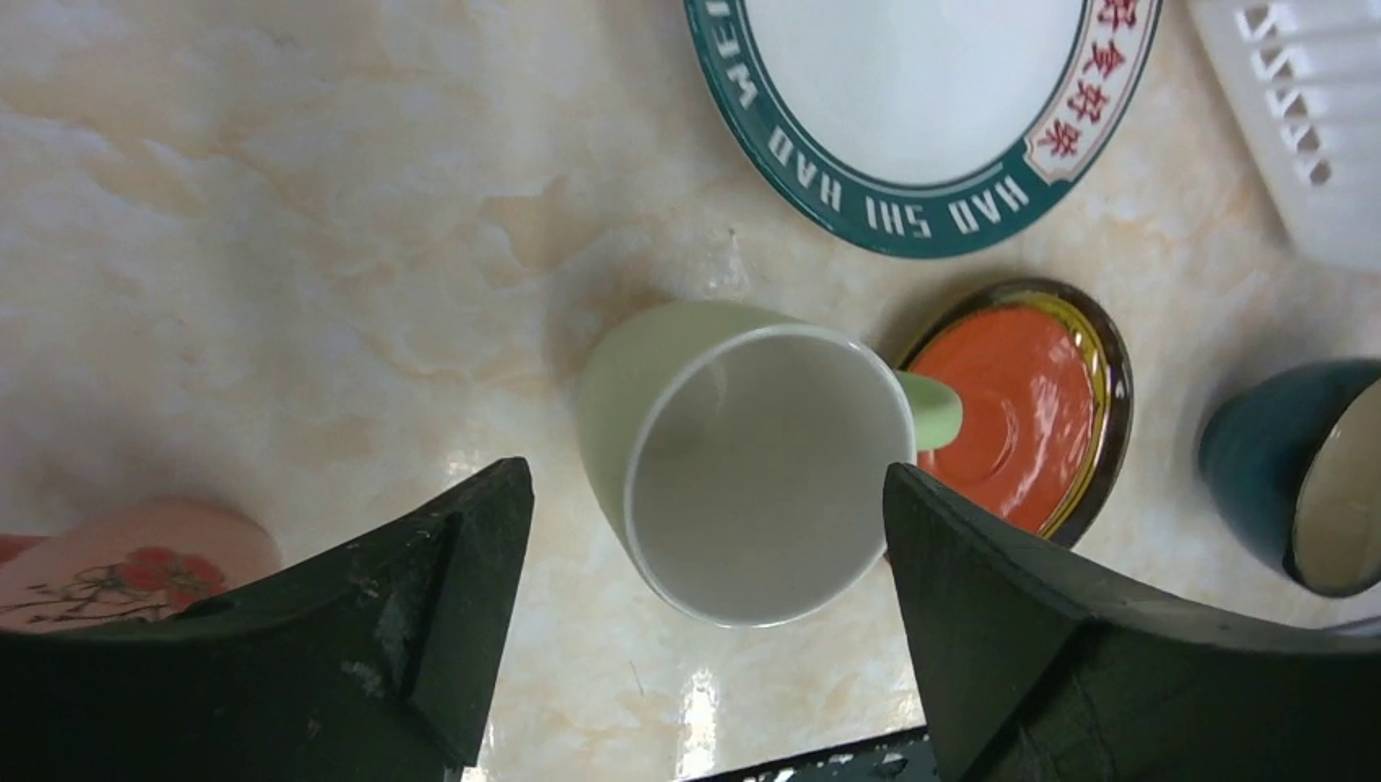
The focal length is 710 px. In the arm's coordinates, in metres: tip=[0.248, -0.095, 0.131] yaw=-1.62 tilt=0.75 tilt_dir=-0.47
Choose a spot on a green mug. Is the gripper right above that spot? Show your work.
Green mug: pixel (749, 419)
Where the gripper would land: (590, 386)
Gap right in the image ≈ 0.054 m
Gap up in the image ≈ -0.011 m
Image right, in the arm's axes = (cos(yaw), sin(yaw)) = (cos(-1.62), sin(-1.62)) = (-0.049, -0.999)
Image up, in the arm's axes = (-sin(yaw), cos(yaw)) = (0.999, -0.049)
Move = gap right × image right + gap up × image up = 0.054 × (-0.049, -0.999) + (-0.011) × (0.999, -0.049) = (-0.014, -0.053) m
Goal = tip + move = (0.248, -0.095) + (-0.014, -0.053) = (0.234, -0.148) m
Length of the move = √((-0.014)² + (-0.053)²) = 0.055 m
Lined up (within 0.02 m)? 0.055 ≥ 0.02, so no
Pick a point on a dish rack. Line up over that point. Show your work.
Dish rack: pixel (1292, 48)
Where the gripper would land: (590, 386)
Gap right in the image ≈ 0.290 m
Gap up in the image ≈ 0.132 m
Image right, in the arm's axes = (cos(yaw), sin(yaw)) = (cos(-1.62), sin(-1.62)) = (-0.049, -0.999)
Image up, in the arm's axes = (-sin(yaw), cos(yaw)) = (0.999, -0.049)
Move = gap right × image right + gap up × image up = 0.290 × (-0.049, -0.999) + 0.132 × (0.999, -0.049) = (0.118, -0.296) m
Goal = tip + move = (0.248, -0.095) + (0.118, -0.296) = (0.366, -0.391) m
Length of the move = √(0.118² + (-0.296)²) = 0.319 m
Lined up before moving (within 0.02 m)? 0.319 ≥ 0.02, so no
